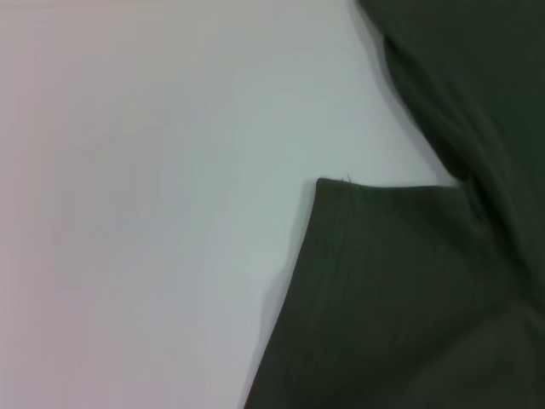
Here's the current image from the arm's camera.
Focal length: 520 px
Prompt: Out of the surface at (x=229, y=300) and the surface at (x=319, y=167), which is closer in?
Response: It looks like the surface at (x=229, y=300) is nearer.

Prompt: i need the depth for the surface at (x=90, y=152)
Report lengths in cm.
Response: Somewhere near 29.8 centimeters.

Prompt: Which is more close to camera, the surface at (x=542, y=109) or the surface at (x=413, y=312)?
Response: I'd say the surface at (x=413, y=312).

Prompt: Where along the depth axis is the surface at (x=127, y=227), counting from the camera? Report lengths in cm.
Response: Approximately 27.4 centimeters.

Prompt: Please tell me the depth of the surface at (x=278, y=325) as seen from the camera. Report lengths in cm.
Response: About 25.3 centimeters.

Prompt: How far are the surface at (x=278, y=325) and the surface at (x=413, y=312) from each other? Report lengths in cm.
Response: 6.9 centimeters

